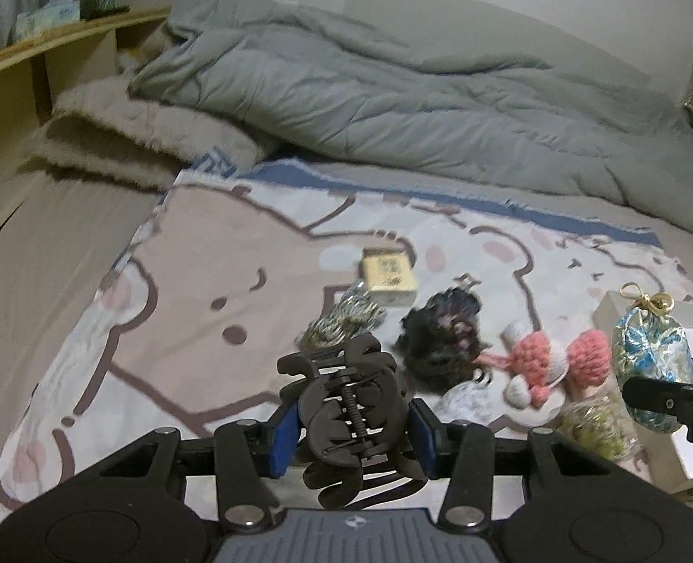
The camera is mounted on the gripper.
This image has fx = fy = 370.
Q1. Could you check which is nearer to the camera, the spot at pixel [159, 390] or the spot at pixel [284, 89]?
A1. The spot at pixel [159, 390]

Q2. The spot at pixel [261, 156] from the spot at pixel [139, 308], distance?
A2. Roughly 415 mm

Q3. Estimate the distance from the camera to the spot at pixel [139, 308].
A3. Roughly 353 mm

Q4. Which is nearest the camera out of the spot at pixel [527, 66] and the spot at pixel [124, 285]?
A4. The spot at pixel [124, 285]

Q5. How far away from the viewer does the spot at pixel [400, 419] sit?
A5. Roughly 132 mm

